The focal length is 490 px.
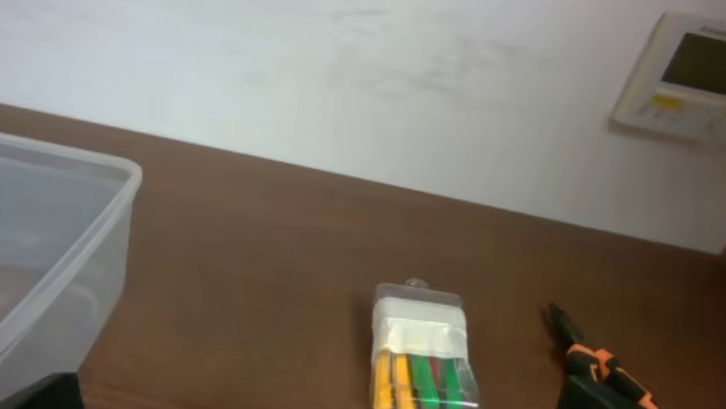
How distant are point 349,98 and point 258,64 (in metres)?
0.116

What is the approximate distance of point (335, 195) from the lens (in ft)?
1.908

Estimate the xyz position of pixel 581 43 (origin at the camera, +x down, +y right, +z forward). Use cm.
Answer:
(-17.9, 24.1, 57.4)

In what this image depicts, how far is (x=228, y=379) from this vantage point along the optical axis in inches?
11.86

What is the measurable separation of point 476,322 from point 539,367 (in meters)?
0.059

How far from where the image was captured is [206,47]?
1.857ft

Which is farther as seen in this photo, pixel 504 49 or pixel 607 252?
pixel 607 252

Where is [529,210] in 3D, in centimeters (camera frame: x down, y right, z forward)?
(0.9, 21.7, 67.3)

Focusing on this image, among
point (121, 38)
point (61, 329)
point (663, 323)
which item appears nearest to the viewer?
point (61, 329)

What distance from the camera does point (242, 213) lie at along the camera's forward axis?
488 millimetres

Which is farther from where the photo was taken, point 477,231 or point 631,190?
point 631,190

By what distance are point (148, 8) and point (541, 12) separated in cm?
43.8

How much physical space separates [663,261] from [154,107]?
0.664 metres

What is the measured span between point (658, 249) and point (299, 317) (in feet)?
1.739

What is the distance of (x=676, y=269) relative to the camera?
631 millimetres

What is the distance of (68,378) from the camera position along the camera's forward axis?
85mm

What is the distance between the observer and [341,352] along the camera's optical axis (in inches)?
13.80

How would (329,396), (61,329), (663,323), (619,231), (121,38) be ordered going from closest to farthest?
1. (61,329)
2. (329,396)
3. (663,323)
4. (121,38)
5. (619,231)

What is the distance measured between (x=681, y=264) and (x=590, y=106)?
0.234 metres

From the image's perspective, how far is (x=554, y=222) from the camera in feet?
2.188

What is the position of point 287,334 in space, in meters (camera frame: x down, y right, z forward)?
(0.095, -0.056, 0.353)

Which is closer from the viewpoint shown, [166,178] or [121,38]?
[166,178]

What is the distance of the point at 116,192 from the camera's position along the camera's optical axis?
0.306 meters
